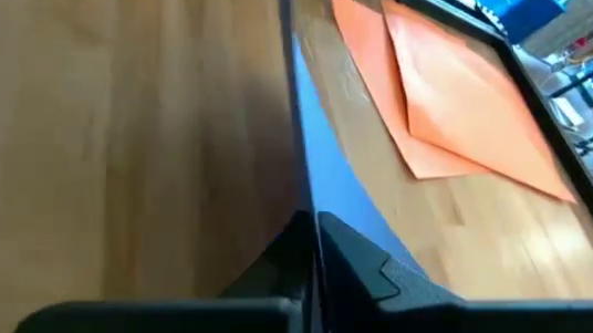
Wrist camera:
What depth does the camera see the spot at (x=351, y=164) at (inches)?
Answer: 11 inches from the camera.
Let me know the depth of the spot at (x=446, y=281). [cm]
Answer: About 29 centimeters.
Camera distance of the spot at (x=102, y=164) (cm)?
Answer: Roughly 18 centimeters.
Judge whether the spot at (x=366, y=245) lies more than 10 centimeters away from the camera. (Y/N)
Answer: N
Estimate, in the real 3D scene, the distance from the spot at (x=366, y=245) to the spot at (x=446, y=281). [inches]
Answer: Looks like 10 inches.
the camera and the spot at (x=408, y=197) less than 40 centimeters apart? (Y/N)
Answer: Y
